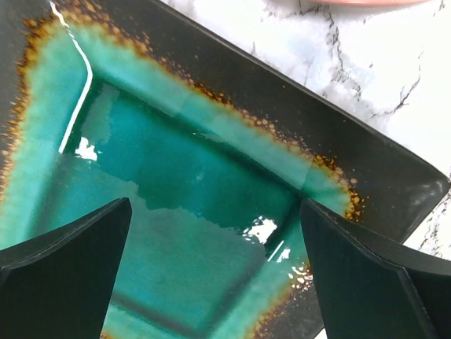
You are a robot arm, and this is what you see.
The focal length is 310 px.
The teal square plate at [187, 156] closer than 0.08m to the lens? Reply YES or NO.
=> NO
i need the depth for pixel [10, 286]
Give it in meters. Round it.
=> 0.07m.
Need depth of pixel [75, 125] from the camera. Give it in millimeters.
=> 151mm.
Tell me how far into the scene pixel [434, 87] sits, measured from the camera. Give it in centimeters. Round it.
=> Around 14cm.
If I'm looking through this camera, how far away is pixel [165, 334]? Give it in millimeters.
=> It's 190mm away.
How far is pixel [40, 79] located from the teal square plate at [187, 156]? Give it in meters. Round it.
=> 0.08m
